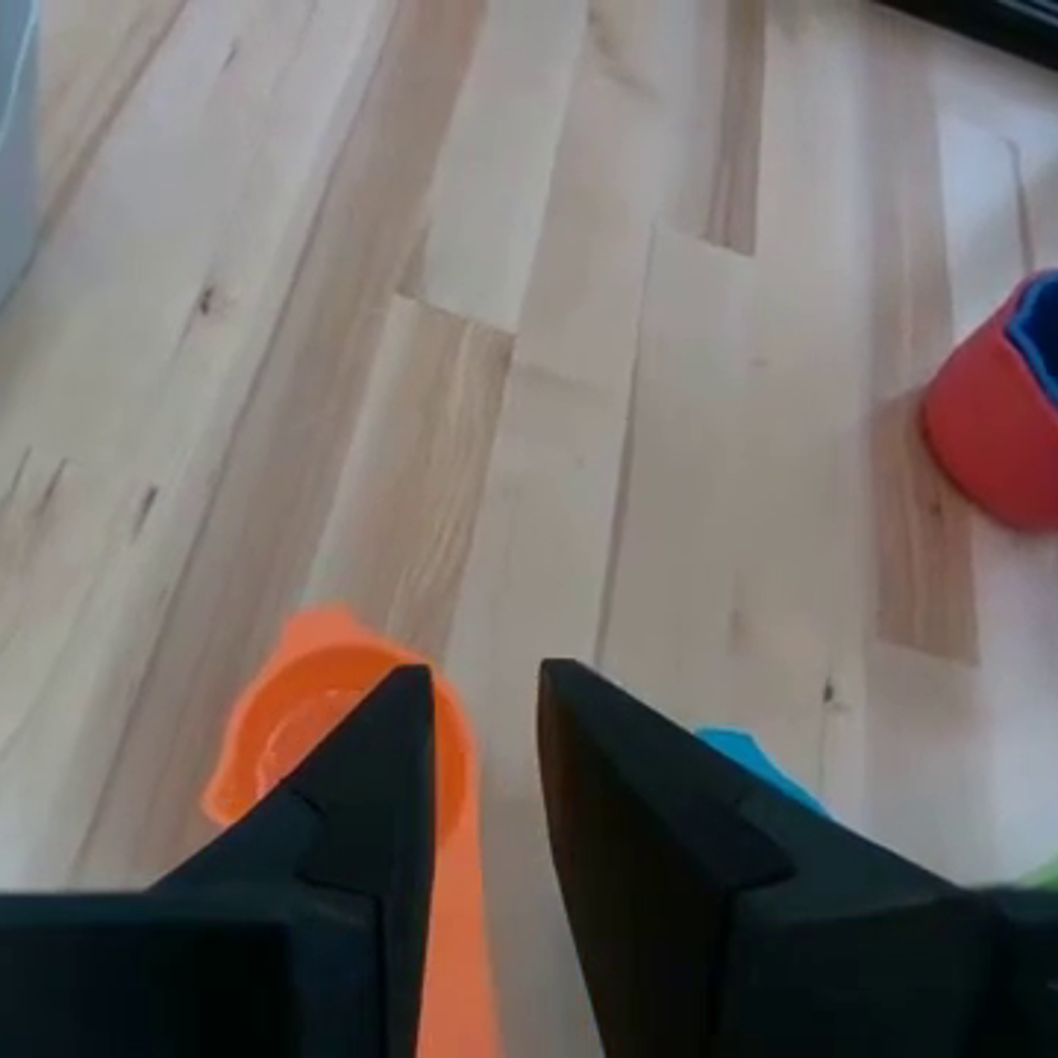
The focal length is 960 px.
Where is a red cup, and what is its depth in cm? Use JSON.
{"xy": [997, 436], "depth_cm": 32.0}
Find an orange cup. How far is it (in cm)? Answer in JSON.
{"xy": [333, 659], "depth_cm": 23.5}
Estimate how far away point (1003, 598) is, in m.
0.325
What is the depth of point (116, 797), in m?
0.234
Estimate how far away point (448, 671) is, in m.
0.268
